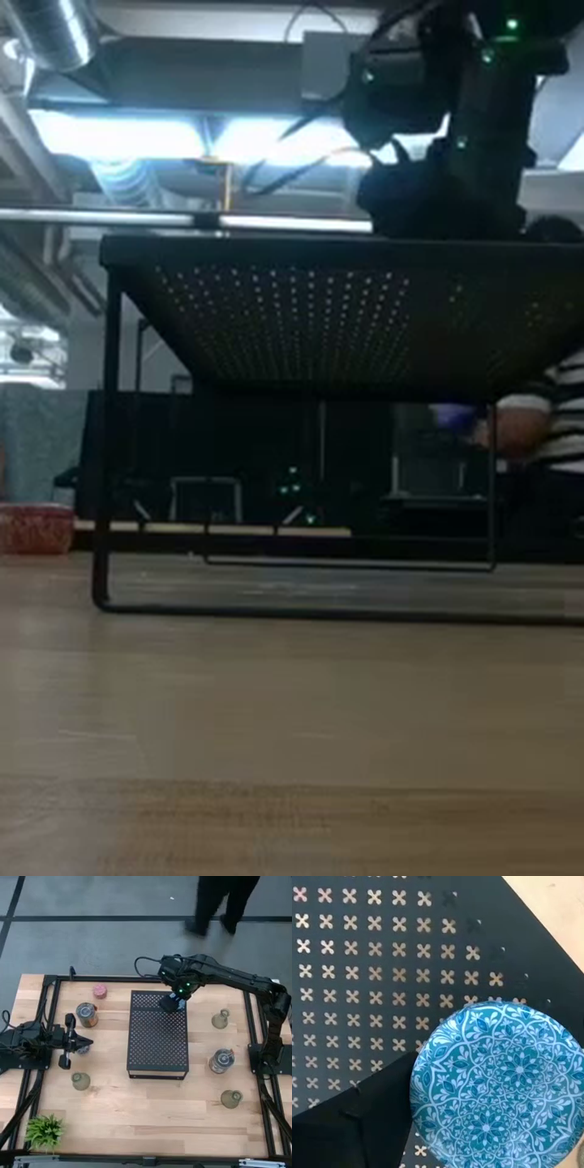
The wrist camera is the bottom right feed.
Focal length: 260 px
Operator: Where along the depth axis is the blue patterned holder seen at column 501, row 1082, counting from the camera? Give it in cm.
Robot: 8.2
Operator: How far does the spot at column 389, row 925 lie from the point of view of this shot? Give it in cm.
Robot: 12.4
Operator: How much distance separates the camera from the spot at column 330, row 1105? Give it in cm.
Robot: 6.7
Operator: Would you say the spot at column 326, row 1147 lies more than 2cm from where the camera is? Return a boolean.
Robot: True
